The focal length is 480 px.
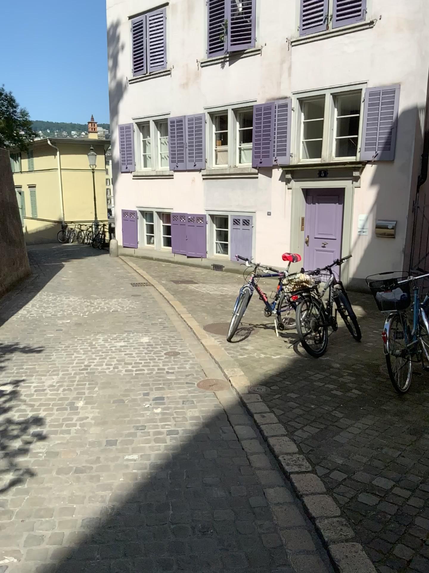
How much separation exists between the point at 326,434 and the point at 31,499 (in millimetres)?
1890

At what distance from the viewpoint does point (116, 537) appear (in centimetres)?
223

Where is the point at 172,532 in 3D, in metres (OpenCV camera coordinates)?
(-0.21, 1.18, 2.28)

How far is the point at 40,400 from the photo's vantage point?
150 inches

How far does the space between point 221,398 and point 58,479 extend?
5.01 feet

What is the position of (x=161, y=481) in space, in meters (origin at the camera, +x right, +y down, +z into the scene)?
(-0.31, 1.11, 2.72)

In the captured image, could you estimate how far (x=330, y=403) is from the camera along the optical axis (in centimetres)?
382

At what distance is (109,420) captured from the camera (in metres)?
3.49

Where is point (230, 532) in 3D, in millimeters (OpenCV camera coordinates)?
(70, 1183, 2285)

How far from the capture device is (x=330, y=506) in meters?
2.45

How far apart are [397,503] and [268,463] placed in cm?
76

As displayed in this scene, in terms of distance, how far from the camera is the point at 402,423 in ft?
11.4

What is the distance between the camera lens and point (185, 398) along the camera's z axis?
3906mm

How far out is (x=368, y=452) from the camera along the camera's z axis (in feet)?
9.96

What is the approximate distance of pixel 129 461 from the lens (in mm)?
2930
